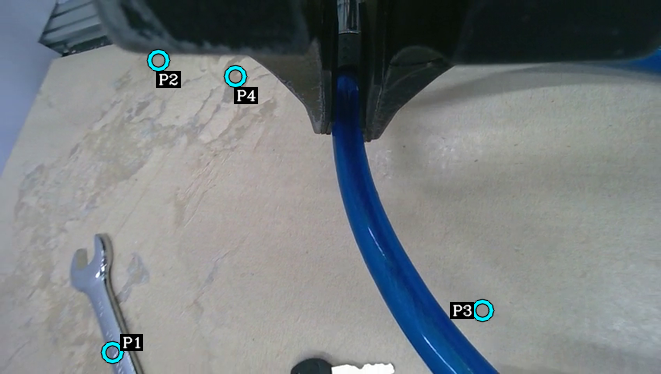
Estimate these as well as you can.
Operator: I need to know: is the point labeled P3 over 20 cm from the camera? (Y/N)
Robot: N
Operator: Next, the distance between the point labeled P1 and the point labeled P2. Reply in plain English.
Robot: The vector from the point labeled P1 to the point labeled P2 has a length of 27.9 cm.
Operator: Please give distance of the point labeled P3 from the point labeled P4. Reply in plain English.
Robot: The distance separating the point labeled P3 and the point labeled P4 is roughly 25.0 cm.
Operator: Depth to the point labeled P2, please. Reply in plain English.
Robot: The point labeled P2 appears at a camera distance of 35.4 cm.
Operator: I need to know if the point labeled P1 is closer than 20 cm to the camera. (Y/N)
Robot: N
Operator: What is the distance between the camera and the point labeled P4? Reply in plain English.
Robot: The range from the camera to the point labeled P4 is 28.6 cm.
